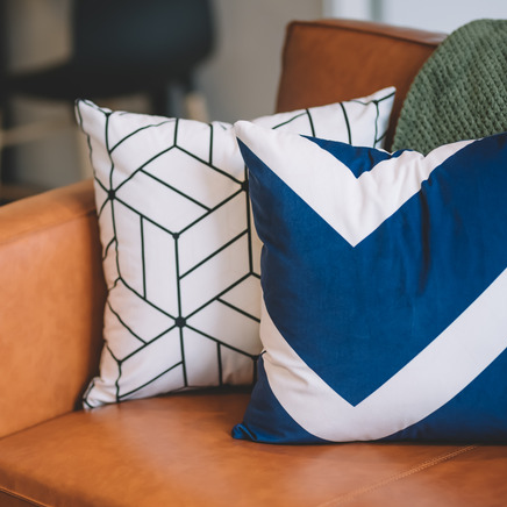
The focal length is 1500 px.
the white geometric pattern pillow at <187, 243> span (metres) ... 0.45
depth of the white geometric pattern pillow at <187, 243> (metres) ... 2.18
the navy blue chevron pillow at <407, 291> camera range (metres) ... 2.01
